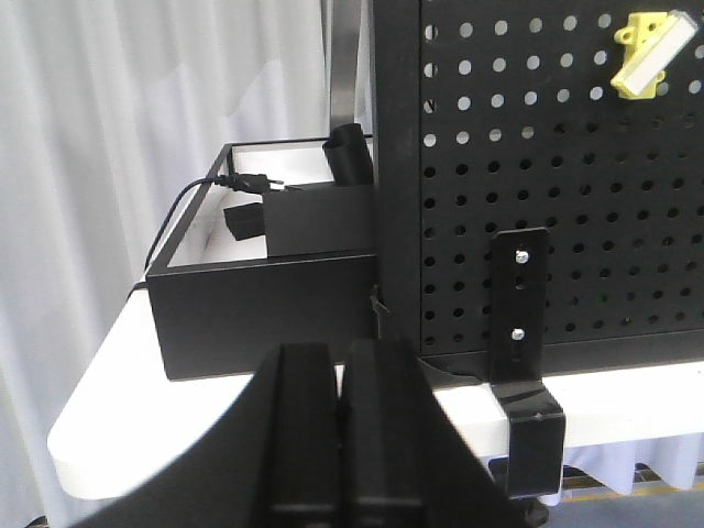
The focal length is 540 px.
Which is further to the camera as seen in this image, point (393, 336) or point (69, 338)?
point (69, 338)

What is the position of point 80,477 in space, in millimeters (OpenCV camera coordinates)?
(-135, 125, 287)

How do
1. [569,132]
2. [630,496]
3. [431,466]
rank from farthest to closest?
[630,496] > [569,132] > [431,466]

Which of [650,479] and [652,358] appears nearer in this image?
[652,358]

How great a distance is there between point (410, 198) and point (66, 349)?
101.8 cm

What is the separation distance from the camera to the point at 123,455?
0.29 metres

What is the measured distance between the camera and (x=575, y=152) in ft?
0.89

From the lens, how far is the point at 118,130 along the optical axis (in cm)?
95.8

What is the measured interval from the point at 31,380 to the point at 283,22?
85.5cm

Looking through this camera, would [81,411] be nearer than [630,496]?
Yes

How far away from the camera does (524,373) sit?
1.013 feet

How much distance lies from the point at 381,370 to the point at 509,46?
0.657 feet

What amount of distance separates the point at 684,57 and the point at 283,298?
23.8cm

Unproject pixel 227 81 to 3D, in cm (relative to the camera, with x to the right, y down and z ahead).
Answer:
(-19.7, -28.0, 96.4)

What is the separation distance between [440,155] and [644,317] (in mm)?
154

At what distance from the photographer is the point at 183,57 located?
0.95 m

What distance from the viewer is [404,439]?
81 millimetres

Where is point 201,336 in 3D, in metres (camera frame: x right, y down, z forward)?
(-0.082, 0.057, 0.326)

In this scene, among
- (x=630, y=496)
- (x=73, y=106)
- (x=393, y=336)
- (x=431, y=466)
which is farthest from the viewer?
(x=630, y=496)

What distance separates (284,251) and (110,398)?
0.446 feet

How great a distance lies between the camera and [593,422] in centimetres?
29.7

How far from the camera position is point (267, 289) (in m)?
0.32

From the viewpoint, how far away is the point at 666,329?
311mm
